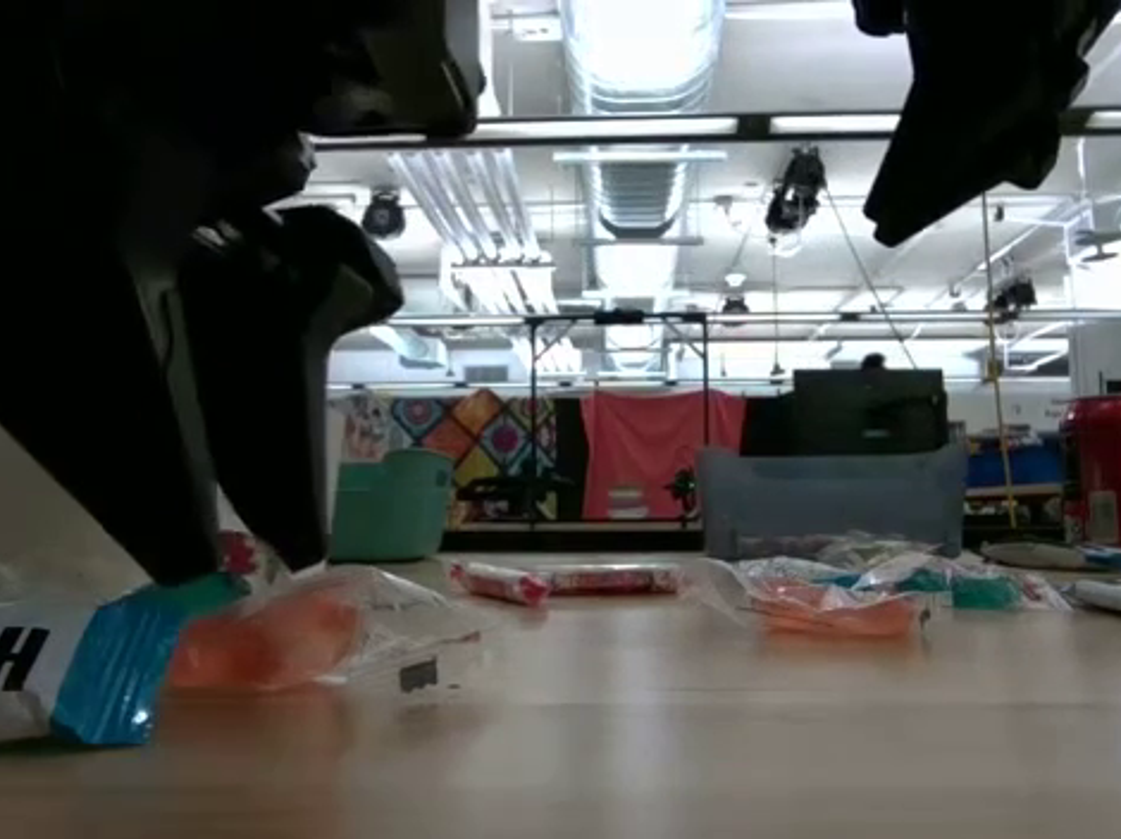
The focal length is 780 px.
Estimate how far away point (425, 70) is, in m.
0.17
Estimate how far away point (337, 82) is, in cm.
17.3
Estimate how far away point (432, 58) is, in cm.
16.4
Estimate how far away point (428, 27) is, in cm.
14.9
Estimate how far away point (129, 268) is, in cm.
12.7
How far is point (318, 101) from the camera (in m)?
0.18
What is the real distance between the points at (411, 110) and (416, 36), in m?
0.03
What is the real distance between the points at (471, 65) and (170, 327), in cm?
8.9
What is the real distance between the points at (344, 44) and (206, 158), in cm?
4.2
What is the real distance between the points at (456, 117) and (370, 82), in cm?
2.3
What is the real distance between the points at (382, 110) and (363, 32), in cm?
3.1
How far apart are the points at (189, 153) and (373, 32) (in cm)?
4.7
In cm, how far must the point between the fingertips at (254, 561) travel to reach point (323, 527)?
2.6
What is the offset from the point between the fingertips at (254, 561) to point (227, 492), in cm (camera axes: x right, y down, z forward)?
-1.7, -1.2, 2.5
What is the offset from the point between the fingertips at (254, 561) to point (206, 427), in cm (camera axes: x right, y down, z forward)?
-2.5, -2.7, 2.9
